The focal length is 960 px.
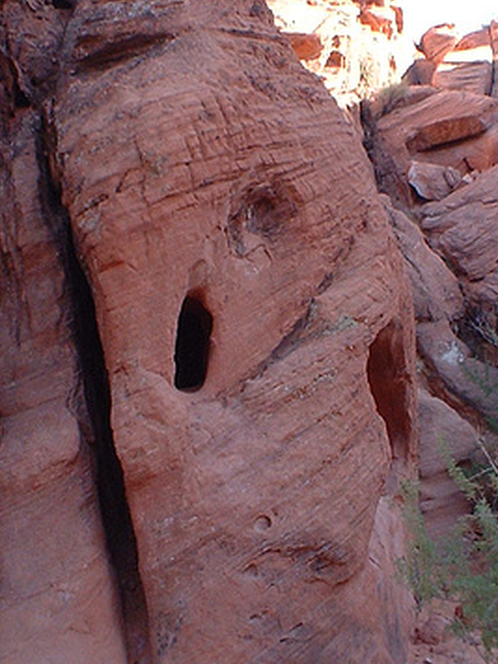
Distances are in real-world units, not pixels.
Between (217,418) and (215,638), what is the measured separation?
1.44 metres

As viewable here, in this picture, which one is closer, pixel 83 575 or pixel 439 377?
pixel 83 575

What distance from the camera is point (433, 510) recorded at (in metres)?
9.69

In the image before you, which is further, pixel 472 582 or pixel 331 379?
pixel 331 379

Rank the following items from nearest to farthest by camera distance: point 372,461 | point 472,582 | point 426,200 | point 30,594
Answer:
1. point 472,582
2. point 30,594
3. point 372,461
4. point 426,200

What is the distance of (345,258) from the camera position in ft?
25.5

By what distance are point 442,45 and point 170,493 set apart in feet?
96.9

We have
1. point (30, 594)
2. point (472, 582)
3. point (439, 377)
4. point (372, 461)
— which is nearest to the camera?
point (472, 582)

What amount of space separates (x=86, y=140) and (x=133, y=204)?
0.58m

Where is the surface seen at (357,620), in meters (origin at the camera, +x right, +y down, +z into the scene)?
(0.77, 2.06, 6.89)

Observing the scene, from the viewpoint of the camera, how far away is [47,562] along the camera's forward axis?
6.25 m

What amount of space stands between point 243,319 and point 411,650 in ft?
9.51

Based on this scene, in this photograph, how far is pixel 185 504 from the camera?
637 centimetres

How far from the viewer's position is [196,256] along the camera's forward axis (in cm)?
668

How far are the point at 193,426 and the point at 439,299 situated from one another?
19.4 feet

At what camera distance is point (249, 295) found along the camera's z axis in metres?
7.07

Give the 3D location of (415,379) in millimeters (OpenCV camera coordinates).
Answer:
(1608, 459, 9247)

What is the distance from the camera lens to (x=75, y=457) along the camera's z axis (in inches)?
257

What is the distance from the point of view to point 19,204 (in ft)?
22.6

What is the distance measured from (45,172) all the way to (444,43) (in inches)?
1122

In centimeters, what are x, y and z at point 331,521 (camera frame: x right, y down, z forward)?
(58, 132, 674)

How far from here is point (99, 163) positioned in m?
6.47
